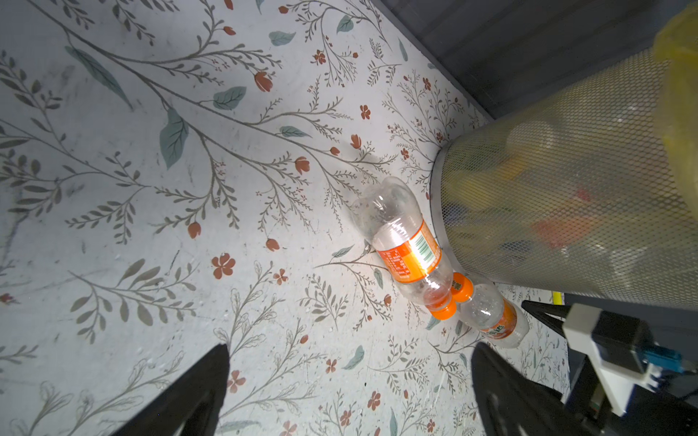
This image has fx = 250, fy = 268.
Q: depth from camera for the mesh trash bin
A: 21.8 cm.
